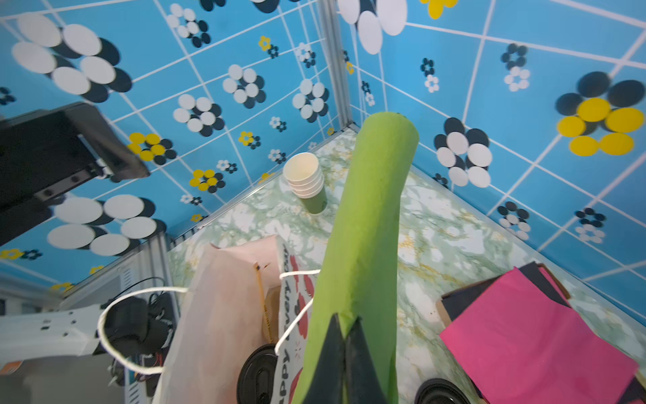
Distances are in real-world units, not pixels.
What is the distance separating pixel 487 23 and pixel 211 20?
0.564 metres

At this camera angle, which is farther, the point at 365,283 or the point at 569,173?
the point at 569,173

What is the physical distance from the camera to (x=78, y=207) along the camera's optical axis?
0.556 metres

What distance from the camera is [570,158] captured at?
0.374 m

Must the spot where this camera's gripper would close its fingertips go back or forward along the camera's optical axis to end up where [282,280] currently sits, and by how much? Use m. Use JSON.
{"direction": "forward", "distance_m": 0.183}

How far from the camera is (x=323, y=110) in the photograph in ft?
2.731

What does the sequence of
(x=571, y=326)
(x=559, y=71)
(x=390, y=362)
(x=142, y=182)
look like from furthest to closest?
(x=142, y=182), (x=571, y=326), (x=559, y=71), (x=390, y=362)

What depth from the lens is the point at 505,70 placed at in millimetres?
386

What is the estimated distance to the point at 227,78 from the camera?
1.954 feet

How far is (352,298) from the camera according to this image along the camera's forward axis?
8.6cm

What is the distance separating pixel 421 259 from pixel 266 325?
361 millimetres

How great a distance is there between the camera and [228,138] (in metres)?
0.682

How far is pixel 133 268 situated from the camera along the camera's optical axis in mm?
652

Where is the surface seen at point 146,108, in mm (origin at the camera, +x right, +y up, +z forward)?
(-459, 193, 530)

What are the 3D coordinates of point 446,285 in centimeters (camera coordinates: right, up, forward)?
(22.6, -18.1, 48.3)

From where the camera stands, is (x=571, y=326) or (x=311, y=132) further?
(x=311, y=132)

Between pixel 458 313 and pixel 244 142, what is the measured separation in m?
0.705

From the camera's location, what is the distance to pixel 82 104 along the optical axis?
19.6 centimetres

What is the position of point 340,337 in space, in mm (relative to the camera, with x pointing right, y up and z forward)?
(0, -44, 75)

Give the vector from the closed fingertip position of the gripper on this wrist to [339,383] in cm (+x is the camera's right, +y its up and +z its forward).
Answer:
(0.1, 0.4, -3.4)

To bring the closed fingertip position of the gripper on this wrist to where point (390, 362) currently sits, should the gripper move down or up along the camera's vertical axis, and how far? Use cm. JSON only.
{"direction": "down", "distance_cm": 2.6}

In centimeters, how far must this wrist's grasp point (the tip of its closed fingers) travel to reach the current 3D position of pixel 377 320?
1.8

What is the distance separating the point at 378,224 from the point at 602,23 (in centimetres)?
40.8

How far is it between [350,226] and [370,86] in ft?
2.259

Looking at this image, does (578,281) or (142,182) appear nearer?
(578,281)

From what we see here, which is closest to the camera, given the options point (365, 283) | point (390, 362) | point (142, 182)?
point (365, 283)

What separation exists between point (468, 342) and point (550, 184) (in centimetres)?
31.0
